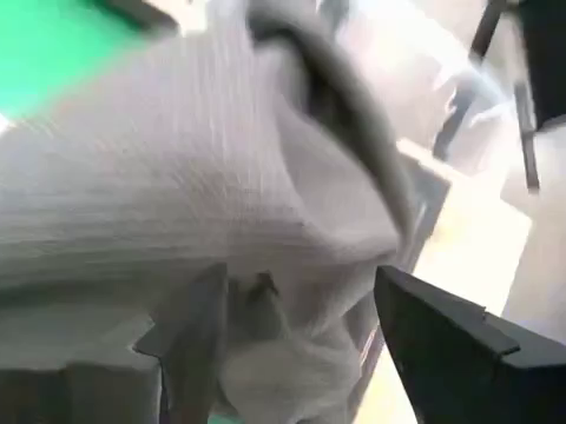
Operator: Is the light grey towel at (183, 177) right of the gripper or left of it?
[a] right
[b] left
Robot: b
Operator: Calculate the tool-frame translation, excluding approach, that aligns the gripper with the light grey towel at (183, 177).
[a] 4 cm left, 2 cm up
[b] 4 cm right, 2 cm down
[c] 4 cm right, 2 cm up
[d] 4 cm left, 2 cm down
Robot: a
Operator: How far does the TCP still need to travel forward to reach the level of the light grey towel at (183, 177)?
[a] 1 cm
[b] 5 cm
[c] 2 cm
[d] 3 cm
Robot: d
